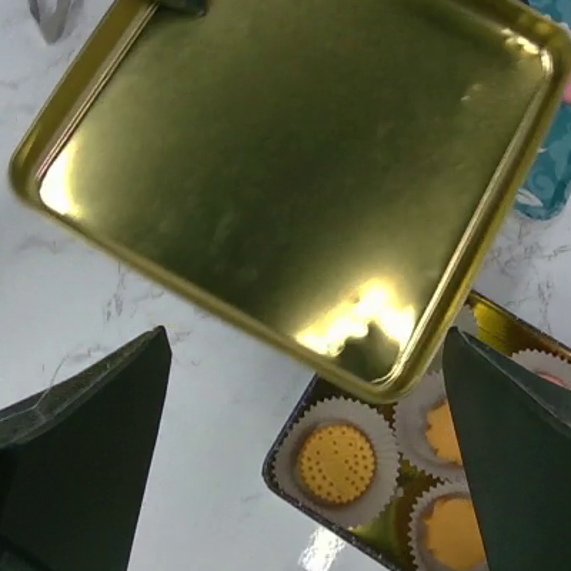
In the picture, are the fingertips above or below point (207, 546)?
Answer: The fingertips appear above point (207, 546) in the picture.
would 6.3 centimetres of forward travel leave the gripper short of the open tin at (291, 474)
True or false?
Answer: False
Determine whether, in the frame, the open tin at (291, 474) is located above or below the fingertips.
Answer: The open tin at (291, 474) appears below the fingertips in the frame.
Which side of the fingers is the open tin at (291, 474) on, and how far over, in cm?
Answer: From here, 0.9 centimetres left.
